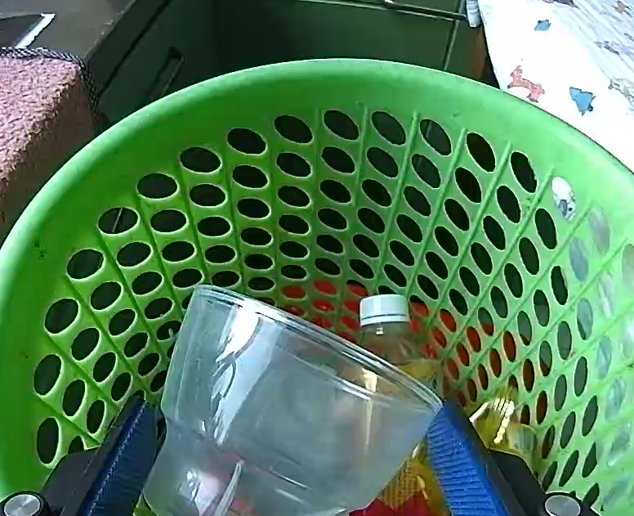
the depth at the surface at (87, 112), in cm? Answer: Roughly 27.0 cm.
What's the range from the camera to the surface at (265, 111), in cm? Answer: Roughly 21.6 cm.
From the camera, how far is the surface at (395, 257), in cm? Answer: 29.2 cm, roughly.
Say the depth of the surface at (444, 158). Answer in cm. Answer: Roughly 24.0 cm from the viewpoint.
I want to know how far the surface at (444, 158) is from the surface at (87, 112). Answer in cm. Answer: Roughly 20.5 cm in a straight line.
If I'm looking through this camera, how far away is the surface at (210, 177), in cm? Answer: Estimated at 22.0 cm.
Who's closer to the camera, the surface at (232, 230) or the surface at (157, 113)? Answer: The surface at (157, 113) is nearer the lens.
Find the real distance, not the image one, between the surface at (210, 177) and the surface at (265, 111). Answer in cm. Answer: Estimated: 3.8 cm.
